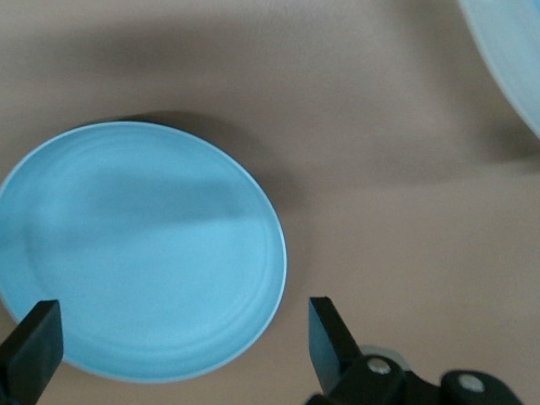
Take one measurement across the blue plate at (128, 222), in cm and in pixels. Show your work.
Actual size ≈ 20.1 cm
Edges: (25, 159), (252, 342)
Size in pixels = √((252 - 25)² + (342 - 159)²) = 292 px
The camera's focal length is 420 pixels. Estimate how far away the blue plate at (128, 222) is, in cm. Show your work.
Depth = focal length × actual size / size in pixels = 420 × 20.1 / 292 = 28.9 cm
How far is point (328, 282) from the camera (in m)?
0.309
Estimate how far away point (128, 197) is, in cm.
28.8
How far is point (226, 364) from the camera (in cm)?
32.8
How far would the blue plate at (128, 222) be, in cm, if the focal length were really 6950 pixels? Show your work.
Depth = focal length × actual size / size in pixels = 6950 × 20.1 / 292 = 478.4 cm
